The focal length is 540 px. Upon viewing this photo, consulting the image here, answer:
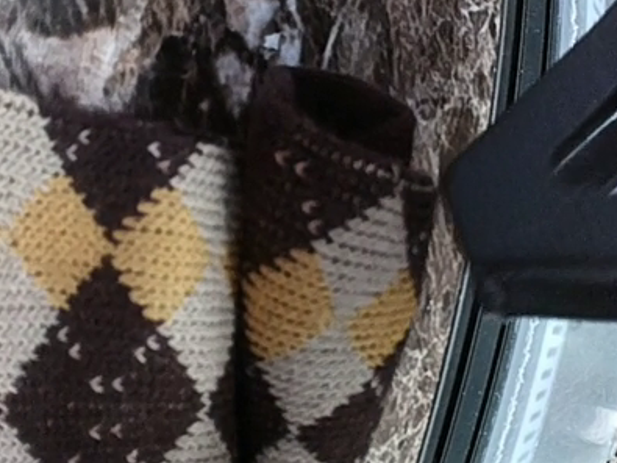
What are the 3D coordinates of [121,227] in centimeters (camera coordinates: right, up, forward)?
(-2.2, 0.0, 6.1)

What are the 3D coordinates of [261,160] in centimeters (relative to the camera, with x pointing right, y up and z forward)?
(-0.6, 0.9, 6.8)

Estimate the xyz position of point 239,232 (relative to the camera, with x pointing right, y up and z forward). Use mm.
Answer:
(-9, 0, 70)

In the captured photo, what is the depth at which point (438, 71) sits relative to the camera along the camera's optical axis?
5.32 inches

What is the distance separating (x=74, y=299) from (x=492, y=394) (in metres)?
0.179

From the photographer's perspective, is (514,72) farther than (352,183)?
Yes

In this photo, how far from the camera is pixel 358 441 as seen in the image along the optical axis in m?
0.075

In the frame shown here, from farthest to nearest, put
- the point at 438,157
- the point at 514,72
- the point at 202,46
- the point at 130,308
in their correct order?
1. the point at 514,72
2. the point at 438,157
3. the point at 202,46
4. the point at 130,308

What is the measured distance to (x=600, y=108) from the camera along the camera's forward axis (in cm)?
6.2

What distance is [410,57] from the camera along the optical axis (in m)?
0.124

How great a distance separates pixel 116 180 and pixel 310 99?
3.2cm

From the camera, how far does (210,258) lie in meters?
0.068

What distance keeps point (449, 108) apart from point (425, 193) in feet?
0.265

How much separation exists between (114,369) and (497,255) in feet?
0.164

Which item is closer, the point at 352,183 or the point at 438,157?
the point at 352,183

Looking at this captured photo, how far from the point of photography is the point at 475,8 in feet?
0.482

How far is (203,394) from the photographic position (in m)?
0.069

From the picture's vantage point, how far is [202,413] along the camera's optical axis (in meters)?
0.069

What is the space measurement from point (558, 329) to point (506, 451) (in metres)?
0.065

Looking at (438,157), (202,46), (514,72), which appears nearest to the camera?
(202,46)

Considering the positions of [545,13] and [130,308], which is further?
[545,13]

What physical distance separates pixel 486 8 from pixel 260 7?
0.311 feet

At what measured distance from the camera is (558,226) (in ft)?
0.206
